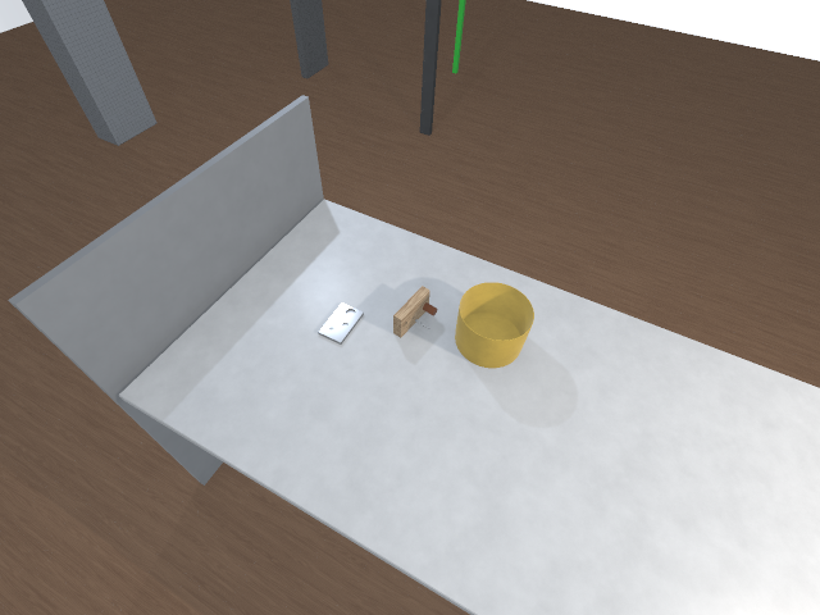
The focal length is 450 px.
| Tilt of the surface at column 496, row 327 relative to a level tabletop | 0 deg |
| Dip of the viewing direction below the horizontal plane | 51 deg |
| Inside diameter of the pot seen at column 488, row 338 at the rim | 17.0 centimeters |
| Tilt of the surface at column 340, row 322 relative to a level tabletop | 2 deg |
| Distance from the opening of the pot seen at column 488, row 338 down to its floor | 11.5 centimeters |
